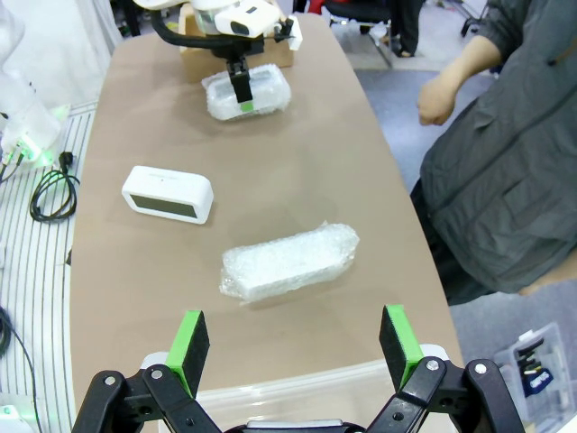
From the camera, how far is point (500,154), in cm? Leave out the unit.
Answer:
45.5
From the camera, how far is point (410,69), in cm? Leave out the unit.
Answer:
210.4
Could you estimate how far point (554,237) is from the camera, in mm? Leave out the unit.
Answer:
413
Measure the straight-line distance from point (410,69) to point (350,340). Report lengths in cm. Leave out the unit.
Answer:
224.7
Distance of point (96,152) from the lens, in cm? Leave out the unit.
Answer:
57.5
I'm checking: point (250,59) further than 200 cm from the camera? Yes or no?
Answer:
no
